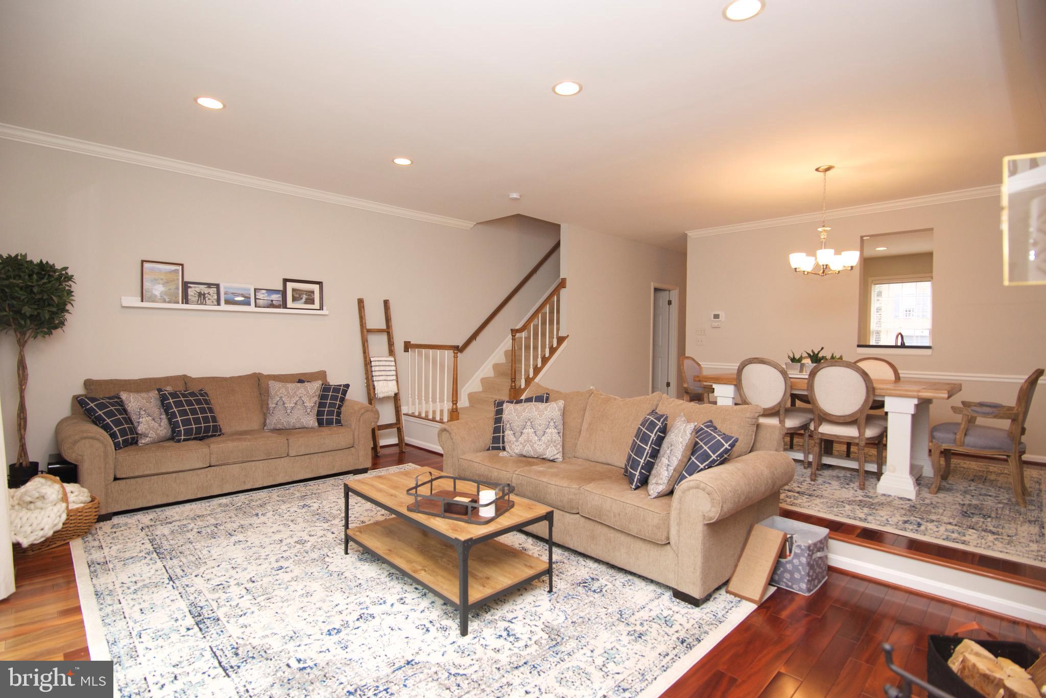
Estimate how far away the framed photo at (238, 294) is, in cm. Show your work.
Endpoints: (221, 295), (252, 295)
Actual size ≈ 31.0 cm
Apparent size = 252 - 221 = 31 px
Focal length ≈ 490 px
Depth = focal length * actual size / apparent size = 490 * 31.0 / 31 = 490.0 cm
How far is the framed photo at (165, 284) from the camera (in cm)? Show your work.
Endpoints: (161, 261), (161, 303)
Actual size ≈ 38.0 cm
Apparent size = 303 - 261 = 42 px
Depth = focal length * actual size / apparent size = 490 * 38.0 / 42 = 443.3 cm
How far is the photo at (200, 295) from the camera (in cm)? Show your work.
Endpoints: (184, 292), (220, 295)
Actual size ≈ 34.3 cm
Apparent size = sqrt((220 - 184)^2 + (295 - 292)^2) = 36 px
Depth = focal length * actual size / apparent size = 490 * 34.3 / 36 = 466.9 cm
